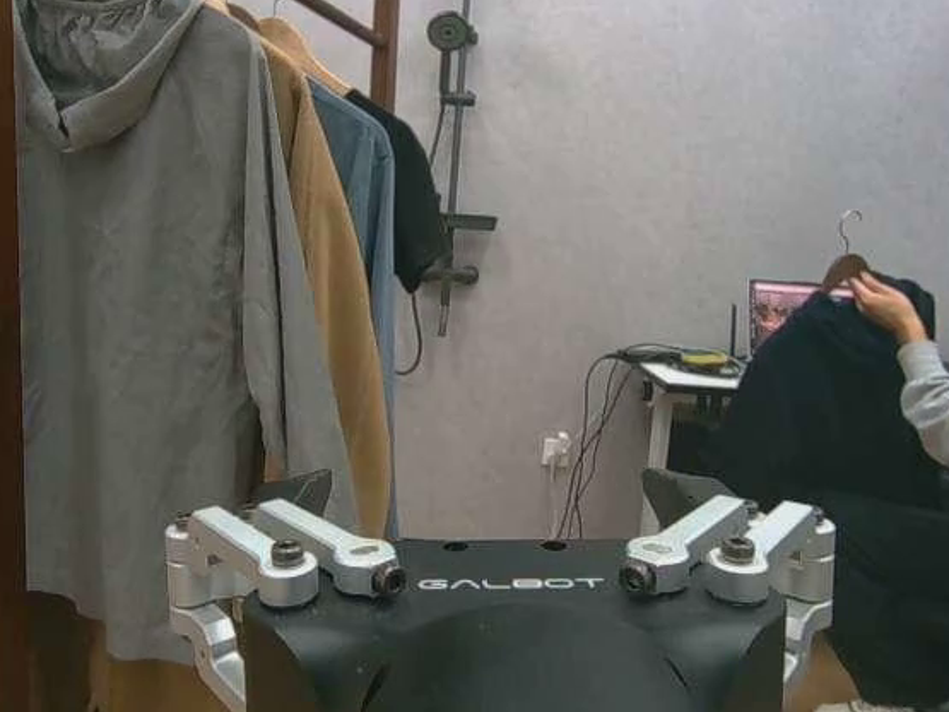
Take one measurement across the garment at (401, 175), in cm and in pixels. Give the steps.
Actual size ≈ 23.6 cm
Edge pixels: (382, 107), (427, 269)
Apparent size = √((427 − 382)² + (269 − 107)²) = 168 px
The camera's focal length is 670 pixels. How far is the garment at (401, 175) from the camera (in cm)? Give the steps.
Depth = focal length × actual size / apparent size = 670 × 23.6 / 168 = 94.1 cm
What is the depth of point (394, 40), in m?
1.22
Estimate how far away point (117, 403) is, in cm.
62.5
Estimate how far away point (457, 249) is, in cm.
205.4
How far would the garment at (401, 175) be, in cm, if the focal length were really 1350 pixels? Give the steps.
Depth = focal length × actual size / apparent size = 1350 × 23.6 / 168 = 189.6 cm
